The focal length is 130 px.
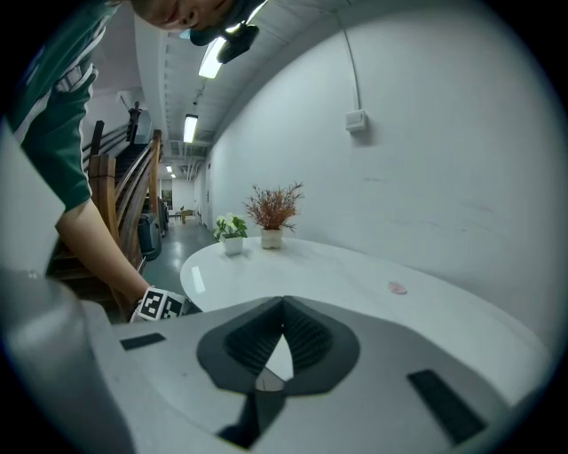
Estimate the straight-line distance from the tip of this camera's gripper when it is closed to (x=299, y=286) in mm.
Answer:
231

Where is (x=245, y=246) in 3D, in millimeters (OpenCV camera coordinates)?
(-167, 71, 563)

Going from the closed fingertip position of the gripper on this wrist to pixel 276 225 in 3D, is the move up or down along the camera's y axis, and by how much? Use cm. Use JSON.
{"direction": "up", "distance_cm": 7.2}

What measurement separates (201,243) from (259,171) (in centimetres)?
228.0

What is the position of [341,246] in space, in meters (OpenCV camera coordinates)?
(0.278, 0.080, 0.619)

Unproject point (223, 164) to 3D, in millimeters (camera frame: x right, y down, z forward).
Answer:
(-1034, -1125, 2030)

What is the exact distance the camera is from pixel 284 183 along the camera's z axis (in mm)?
896

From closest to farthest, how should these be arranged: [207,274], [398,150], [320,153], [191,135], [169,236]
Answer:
[207,274] < [398,150] < [320,153] < [191,135] < [169,236]

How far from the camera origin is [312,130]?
0.66m

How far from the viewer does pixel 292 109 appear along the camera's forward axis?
746 mm

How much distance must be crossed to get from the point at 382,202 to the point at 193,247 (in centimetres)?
290.1

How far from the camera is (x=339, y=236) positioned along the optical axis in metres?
0.62

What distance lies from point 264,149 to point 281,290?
44.38 inches

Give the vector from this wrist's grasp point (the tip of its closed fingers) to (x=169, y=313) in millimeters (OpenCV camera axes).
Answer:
(-213, 107, 80)

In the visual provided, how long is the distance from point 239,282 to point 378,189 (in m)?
0.59

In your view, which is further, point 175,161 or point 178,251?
point 175,161

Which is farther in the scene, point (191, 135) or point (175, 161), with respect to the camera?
point (175, 161)

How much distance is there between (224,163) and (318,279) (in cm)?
233.0

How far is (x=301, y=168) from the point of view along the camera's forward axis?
762 mm

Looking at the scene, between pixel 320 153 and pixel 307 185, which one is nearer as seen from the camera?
pixel 320 153

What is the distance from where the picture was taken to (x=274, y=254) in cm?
51.1

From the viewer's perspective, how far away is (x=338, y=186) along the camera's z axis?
0.60 m

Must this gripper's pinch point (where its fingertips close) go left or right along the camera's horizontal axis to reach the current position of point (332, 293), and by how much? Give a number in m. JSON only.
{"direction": "right", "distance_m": 0.121}

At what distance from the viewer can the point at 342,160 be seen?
56.2 cm

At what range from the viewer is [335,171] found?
59.6 centimetres

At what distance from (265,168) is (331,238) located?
2.602 ft

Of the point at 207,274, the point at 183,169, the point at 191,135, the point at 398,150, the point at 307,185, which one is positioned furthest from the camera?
the point at 183,169
